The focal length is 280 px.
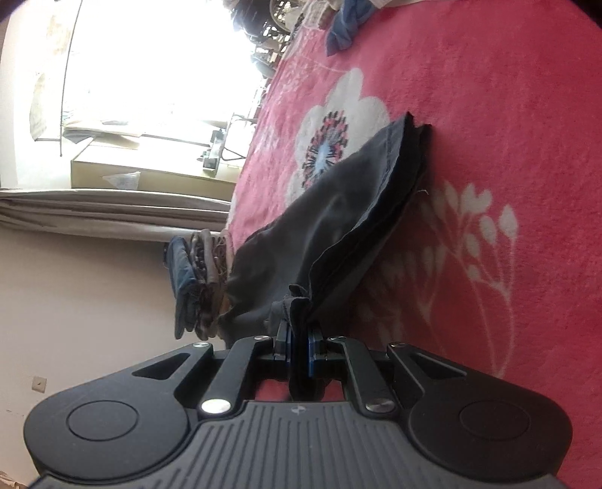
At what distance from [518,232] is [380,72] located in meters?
0.22

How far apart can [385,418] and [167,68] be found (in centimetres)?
310.4

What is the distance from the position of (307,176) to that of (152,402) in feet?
1.18

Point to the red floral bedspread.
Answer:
[489,113]

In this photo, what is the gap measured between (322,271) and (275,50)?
2.12 m

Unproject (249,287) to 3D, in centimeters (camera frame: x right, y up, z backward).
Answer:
(-8.4, -4.8, -47.4)

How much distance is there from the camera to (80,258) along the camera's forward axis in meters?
1.47

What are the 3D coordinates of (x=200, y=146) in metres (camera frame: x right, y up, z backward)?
(-0.876, 1.027, -2.246)

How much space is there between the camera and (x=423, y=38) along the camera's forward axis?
0.17 meters

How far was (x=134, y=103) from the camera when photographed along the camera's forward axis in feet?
7.15

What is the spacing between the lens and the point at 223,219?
171.4cm

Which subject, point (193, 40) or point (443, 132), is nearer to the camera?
point (443, 132)

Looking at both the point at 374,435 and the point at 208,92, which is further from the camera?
the point at 208,92

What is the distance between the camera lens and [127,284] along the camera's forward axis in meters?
1.52

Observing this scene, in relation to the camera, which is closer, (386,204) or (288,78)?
(386,204)

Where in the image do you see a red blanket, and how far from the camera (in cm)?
(508, 113), 11.0 cm

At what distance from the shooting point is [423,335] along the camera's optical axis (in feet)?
0.54

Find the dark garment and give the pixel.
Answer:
[339,222]

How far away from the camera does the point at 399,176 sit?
0.493 ft

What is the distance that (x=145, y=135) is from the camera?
2.10 meters
